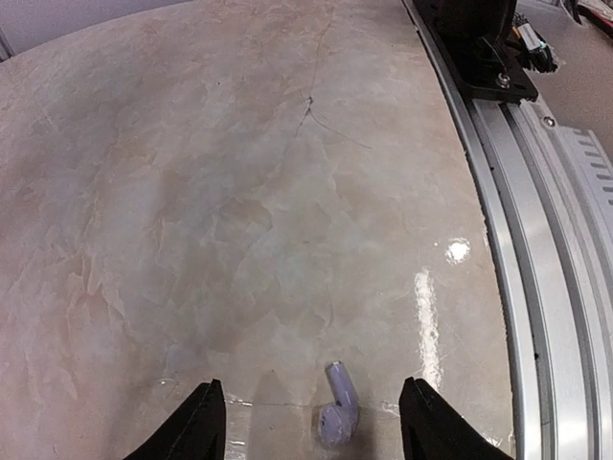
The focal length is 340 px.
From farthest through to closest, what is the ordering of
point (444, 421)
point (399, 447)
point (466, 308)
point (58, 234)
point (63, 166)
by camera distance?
point (63, 166) → point (58, 234) → point (466, 308) → point (399, 447) → point (444, 421)

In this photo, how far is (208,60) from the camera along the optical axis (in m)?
0.26

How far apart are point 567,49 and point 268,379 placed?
17.31 inches

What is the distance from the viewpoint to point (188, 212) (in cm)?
17.5

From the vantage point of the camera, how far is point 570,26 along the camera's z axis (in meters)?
0.31

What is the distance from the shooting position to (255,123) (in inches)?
8.20

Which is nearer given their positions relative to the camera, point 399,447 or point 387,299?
point 399,447

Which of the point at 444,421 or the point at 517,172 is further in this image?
the point at 517,172

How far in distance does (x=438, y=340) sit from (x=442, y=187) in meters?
0.08

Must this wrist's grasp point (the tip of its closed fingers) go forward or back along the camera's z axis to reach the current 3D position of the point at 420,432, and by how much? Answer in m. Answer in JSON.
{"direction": "back", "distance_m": 0.019}

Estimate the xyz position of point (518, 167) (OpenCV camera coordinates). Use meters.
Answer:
(0.132, -0.040, 0.181)

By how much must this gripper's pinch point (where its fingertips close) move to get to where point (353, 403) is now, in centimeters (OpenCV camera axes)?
(1.7, 1.8, 2.8)

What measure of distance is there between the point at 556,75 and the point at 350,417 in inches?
13.14

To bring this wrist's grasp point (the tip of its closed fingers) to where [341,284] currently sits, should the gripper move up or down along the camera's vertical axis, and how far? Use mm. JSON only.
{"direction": "up", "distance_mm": 27}

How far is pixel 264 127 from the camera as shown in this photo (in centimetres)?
20.5

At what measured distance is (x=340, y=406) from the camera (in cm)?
12.2

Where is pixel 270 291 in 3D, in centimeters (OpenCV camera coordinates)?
(-1.7, 2.7, 15.0)

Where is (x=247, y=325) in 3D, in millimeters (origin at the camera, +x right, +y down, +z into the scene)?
(-26, 41, 142)

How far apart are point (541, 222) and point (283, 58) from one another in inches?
8.70

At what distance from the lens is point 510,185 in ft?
0.57

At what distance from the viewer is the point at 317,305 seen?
0.14m

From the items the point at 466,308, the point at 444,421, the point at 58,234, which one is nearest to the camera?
the point at 444,421

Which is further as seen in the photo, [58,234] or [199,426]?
[58,234]

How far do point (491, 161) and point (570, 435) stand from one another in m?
0.16

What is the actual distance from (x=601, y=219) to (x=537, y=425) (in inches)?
5.21

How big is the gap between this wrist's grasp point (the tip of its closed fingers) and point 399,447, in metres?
0.05

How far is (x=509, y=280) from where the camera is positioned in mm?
144
